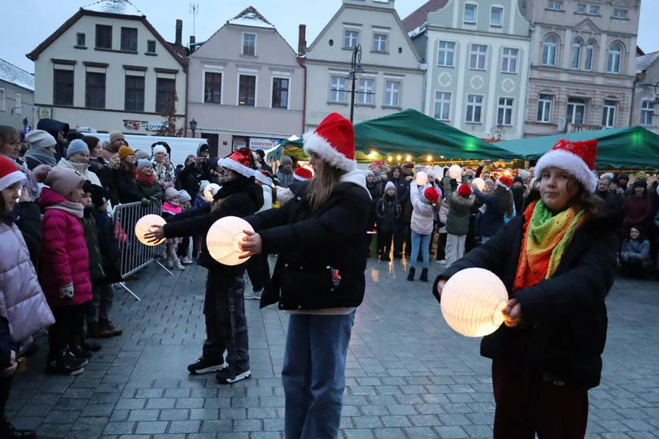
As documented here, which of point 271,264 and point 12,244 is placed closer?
point 12,244

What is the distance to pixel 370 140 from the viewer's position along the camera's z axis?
12.0m

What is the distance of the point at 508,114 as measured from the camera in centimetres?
3750

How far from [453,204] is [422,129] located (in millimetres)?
2044

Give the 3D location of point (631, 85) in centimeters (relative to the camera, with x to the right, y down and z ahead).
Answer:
(2089, -925, 3826)

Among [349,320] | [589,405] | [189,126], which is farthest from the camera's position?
[189,126]

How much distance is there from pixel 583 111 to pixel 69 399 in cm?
4002

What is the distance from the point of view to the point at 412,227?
1100 cm

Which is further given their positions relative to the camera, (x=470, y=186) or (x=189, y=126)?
(x=189, y=126)

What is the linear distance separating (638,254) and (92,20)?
34126 millimetres

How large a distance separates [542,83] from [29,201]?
124ft

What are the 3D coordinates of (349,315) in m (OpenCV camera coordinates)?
(0.13, 0.60, 3.51)

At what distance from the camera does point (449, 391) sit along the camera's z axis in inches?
199

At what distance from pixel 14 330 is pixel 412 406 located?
3.08 metres

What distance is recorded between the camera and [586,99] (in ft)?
125

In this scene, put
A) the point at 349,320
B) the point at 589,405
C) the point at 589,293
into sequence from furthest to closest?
the point at 589,405, the point at 349,320, the point at 589,293

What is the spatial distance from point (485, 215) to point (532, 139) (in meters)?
3.98

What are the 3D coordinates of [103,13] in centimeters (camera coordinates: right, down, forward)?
(-1392, -1271, 3515)

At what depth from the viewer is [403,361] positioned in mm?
5880

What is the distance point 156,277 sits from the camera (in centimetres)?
1012

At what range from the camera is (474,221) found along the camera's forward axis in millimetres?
13496

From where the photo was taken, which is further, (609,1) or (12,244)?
(609,1)

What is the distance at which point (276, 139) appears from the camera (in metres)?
36.6
